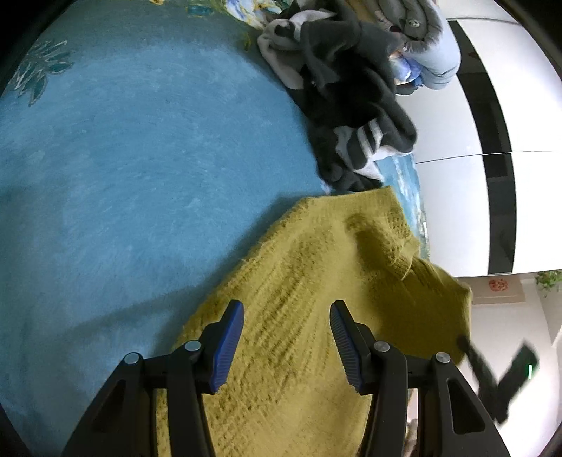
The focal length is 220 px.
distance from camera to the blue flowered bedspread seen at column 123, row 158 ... 96mm
